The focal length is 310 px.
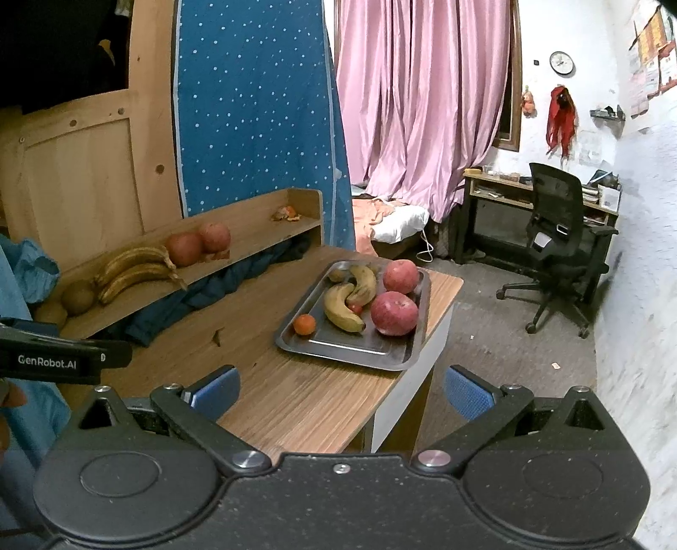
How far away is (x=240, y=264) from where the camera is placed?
59.0cm

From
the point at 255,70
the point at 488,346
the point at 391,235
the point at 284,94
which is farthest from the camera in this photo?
the point at 391,235

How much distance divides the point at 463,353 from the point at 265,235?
47.90 inches

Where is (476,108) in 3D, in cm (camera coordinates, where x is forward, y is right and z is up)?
(195.3, 102.4, 138.6)

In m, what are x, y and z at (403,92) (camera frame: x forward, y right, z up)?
(2.281, 0.523, 1.695)

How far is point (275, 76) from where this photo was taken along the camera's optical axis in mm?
588

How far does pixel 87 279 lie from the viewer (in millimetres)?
401

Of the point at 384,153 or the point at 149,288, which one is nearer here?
the point at 149,288

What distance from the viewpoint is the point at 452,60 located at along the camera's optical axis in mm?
1795

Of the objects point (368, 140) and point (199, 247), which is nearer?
point (199, 247)

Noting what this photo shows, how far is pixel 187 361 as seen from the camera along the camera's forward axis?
1.331ft

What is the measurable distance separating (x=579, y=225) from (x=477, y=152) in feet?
3.76

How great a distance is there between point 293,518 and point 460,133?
2.54 meters

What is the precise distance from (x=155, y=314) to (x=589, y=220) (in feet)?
7.47

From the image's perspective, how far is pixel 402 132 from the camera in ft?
7.95

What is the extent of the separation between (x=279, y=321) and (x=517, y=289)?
202.2 centimetres

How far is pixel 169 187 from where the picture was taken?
51.5 cm

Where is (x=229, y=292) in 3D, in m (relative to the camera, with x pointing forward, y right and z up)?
(0.575, -0.213, -0.003)

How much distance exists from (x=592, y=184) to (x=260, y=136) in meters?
2.23

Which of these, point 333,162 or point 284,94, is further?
point 333,162

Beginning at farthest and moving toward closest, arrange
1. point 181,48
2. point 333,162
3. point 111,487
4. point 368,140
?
point 368,140 → point 333,162 → point 181,48 → point 111,487

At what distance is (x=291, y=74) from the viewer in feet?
2.01

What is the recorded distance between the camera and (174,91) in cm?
44.9
